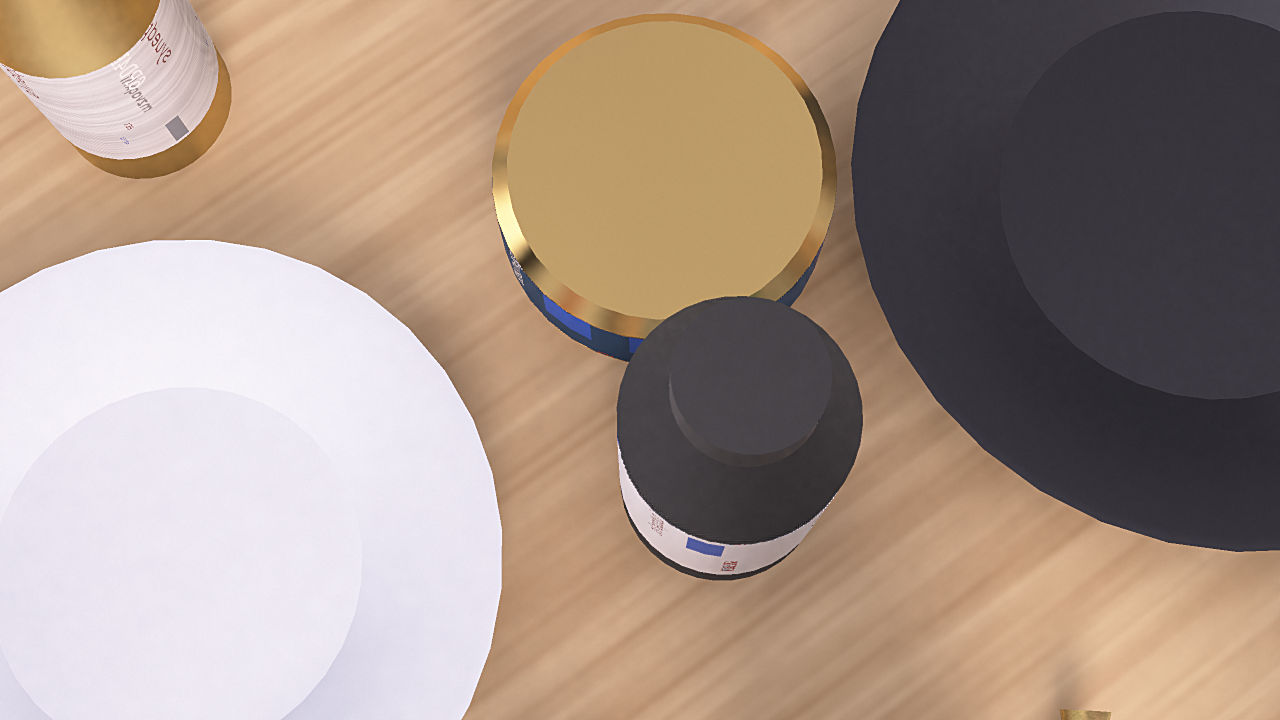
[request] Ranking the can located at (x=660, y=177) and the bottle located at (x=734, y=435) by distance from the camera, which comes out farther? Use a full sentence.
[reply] As for the can located at (x=660, y=177) and the bottle located at (x=734, y=435), the farther away is the can.
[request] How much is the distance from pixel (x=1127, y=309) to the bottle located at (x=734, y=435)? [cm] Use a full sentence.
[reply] The segment joining pixel (x=1127, y=309) and the bottle located at (x=734, y=435) has a length of 16.7cm.
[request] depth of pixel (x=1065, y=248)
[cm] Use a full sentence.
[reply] From where the picture was taken, pixel (x=1065, y=248) is about 43.6cm away.
